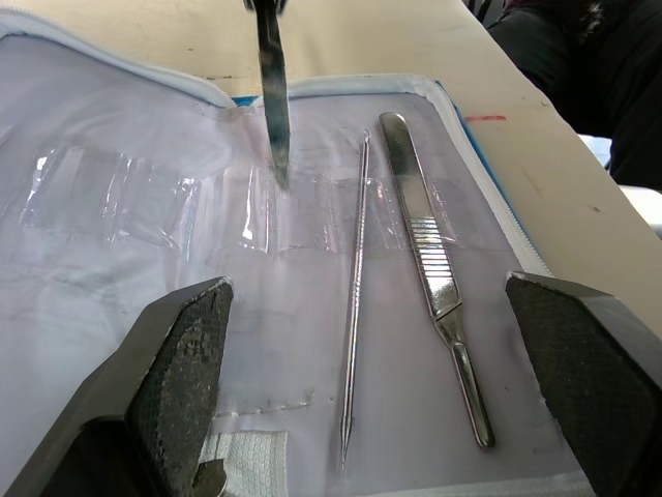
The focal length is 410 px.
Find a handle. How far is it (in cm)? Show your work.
Location: (477, 409)
Edges: (456, 341), (488, 448)
Apparent size = sqrt((488 - 456)**2 + (448 - 341)**2) = 112 px
True size ~ 2.2 cm
Depth = focal length * true size / apparent size = 410 * 2.2 / 112 = 8.1 cm
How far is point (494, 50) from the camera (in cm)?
21.0
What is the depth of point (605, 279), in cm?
10.5
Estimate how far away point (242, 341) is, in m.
0.095
